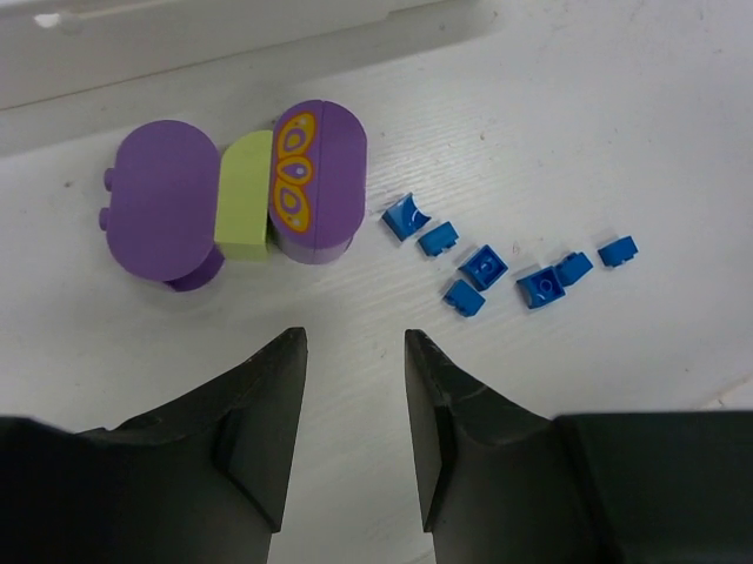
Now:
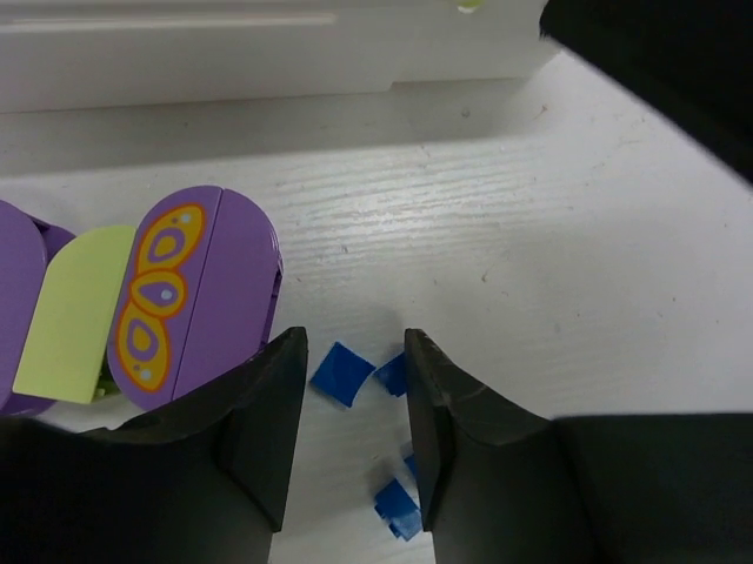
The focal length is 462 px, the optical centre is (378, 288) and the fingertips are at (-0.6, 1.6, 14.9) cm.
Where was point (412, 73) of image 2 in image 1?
[403, 1]
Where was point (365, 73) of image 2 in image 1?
[373, 5]
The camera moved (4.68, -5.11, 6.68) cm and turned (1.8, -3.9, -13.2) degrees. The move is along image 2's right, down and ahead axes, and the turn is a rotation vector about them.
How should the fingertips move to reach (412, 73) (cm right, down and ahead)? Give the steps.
Match in image 1: (403, 1)
Lens distortion: small
With the camera's turn undone = (403, 1) rotated by (-1.8, 3.9, 13.2) degrees = (497, 34)
Shift in x = 497 - 412 = 85 px
Pixels from centre = 497 - 378 = 119 px
Depth = (focal length × move right - pixels from centre × move ahead) / shift = (462 × 4.68 - 119 × 6.68) / 85 = (2162.16 - 794.92) / 85 = 1367.24 / 85 = 16.1 cm
Right of the camera = (x - centre x) × depth / focal length = (412 - 378) × 16.1 / 462 = 1.2 cm
Down from the camera = (y - centre y) × depth / focal length = (73 - 288) × 16.1 / 462 = -7.5 cm
From the fingertips = (right, down, depth) - fingertips = (1.2, -7.5, 16.1) - (-0.6, 1.6, 14.9) = (1.8, -9.1, 1.2) cm
Between the fingers? no
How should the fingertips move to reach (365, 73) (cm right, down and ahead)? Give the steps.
Match in image 1: (373, 5)
Lens distortion: small
With the camera's turn undone = (373, 5) rotated by (-1.8, 3.9, 13.2) degrees = (466, 33)
Shift in x = 466 - 365 = 101 px
Pixels from centre = 466 - 378 = 88 px
Depth = (focal length × move right - pixels from centre × move ahead) / shift = (462 × 4.68 - 88 × 6.68) / 101 = (2162.16 - 587.84) / 101 = 1574.32 / 101 = 15.6 cm
Right of the camera = (x - centre x) × depth / focal length = (365 - 378) × 15.6 / 462 = -0.4 cm
Down from the camera = (y - centre y) × depth / focal length = (73 - 288) × 15.6 / 462 = -7.3 cm
From the fingertips = (right, down, depth) - fingertips = (-0.4, -7.3, 15.6) - (-0.6, 1.6, 14.9) = (0.2, -8.9, 0.7) cm
Between the fingers? no
